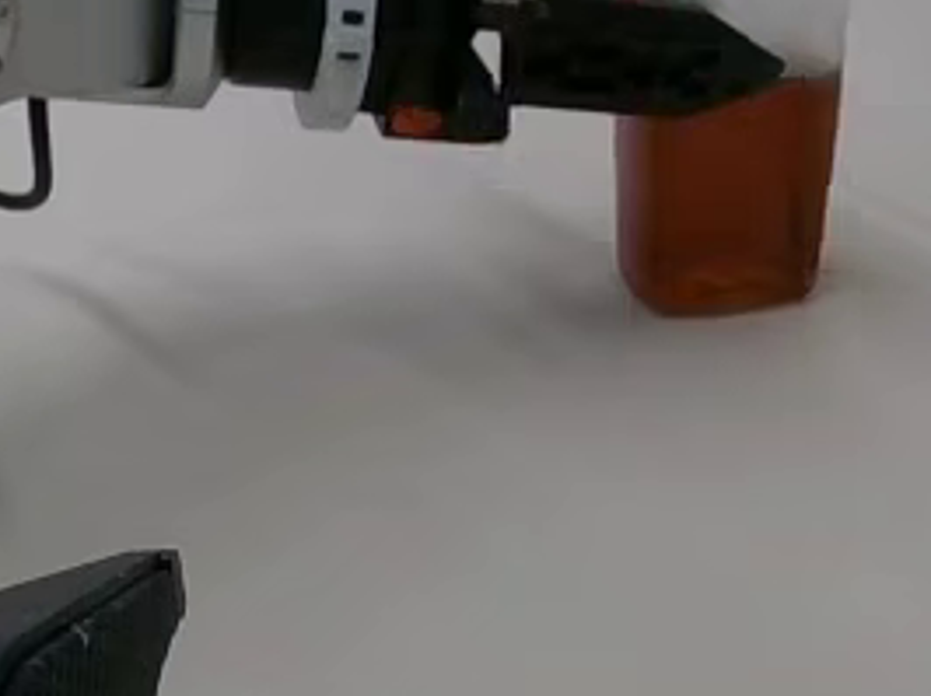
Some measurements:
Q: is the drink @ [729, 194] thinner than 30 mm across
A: no
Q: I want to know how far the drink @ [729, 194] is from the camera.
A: ~369 mm
